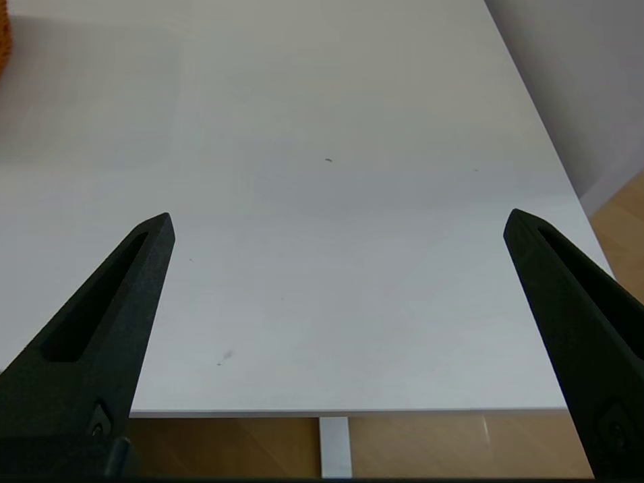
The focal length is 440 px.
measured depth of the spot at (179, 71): 42 cm.
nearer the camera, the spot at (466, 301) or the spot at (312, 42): The spot at (466, 301).
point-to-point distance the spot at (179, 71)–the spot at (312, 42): 15 cm.
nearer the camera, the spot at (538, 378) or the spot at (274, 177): The spot at (538, 378).
